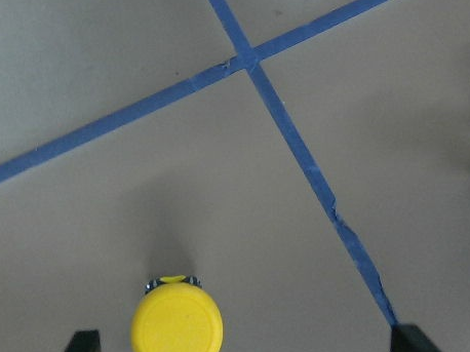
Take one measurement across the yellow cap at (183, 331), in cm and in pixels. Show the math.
Real size: about 3.8 cm
Edges: (131, 331), (222, 331)
Size in the image = 222 - 131 = 91 px
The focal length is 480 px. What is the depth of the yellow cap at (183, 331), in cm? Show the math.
Depth = focal length * real size / size in the image = 480 * 3.8 / 91 = 20.0 cm
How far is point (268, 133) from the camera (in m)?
0.298
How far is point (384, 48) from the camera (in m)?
0.315
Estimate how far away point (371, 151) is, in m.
0.301
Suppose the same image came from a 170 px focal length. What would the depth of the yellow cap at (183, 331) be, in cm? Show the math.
Depth = focal length * real size / size in the image = 170 * 3.8 / 91 = 7.1 cm
